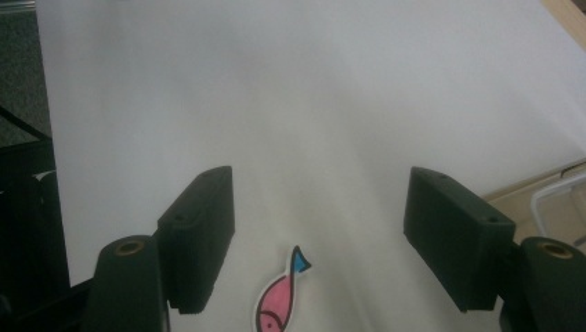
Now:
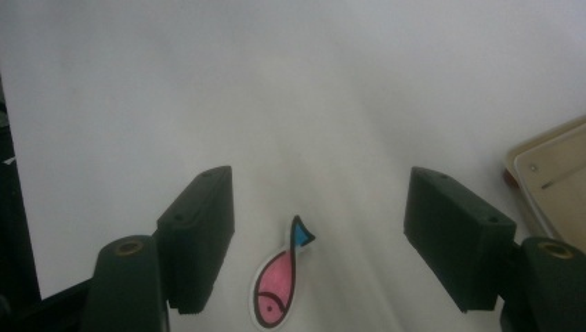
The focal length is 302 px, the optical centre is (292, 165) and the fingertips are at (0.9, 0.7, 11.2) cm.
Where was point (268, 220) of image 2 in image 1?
[271, 247]
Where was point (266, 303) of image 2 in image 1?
[266, 321]
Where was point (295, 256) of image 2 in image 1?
[293, 280]
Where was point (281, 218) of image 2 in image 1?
[283, 247]
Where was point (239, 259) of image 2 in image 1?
[244, 278]
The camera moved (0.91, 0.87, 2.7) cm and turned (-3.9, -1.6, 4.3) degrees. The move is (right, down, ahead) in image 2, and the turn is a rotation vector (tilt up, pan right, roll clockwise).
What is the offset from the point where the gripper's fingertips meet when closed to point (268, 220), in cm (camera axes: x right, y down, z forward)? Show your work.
In image 1: (271, 247)
Lens distortion: small
With the camera's turn undone = (271, 247) rotated by (3.9, 1.6, -4.3) degrees = (285, 226)
Disparity in x = 285 - 268 = 17 px
Pixels from centre = 285 - 292 = -7 px
Depth = (focal length * move right - pixels from centre * move ahead) / disparity = (302 * 0.91 - (-7) * 2.7) / 17 = (274.82 - (-18.9)) / 17 = 293.72 / 17 = 17.3 cm
Right of the camera = (x - centre x) * depth / focal length = (268 - 292) * 17.3 / 302 = -1.4 cm
Down from the camera = (y - centre y) * depth / focal length = (220 - 165) * 17.3 / 302 = 3.2 cm
From the fingertips = (right, down, depth) - fingertips = (-1.4, 3.2, 17.3) - (0.9, 0.7, 11.2) = (-2.3, 2.5, 6.1) cm
Would the fingertips close on that exact spot? no
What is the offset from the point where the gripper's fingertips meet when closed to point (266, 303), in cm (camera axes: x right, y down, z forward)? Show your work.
In image 1: (266, 321)
Lens distortion: small
With the camera's turn undone = (266, 321) rotated by (3.9, 1.6, -4.3) degrees = (286, 297)
Disparity in x = 286 - 266 = 20 px
Pixels from centre = 286 - 292 = -6 px
Depth = (focal length * move right - pixels from centre * move ahead) / disparity = (302 * 0.91 - (-6) * 2.7) / 20 = (274.82 - (-16.2)) / 20 = 291.02 / 20 = 14.6 cm
Right of the camera = (x - centre x) * depth / focal length = (266 - 292) * 14.6 / 302 = -1.3 cm
Down from the camera = (y - centre y) * depth / focal length = (303 - 165) * 14.6 / 302 = 6.7 cm
From the fingertips = (right, down, depth) - fingertips = (-1.3, 6.7, 14.6) - (0.9, 0.7, 11.2) = (-2.2, 6.0, 3.4) cm
Would the fingertips close on that exact spot? no
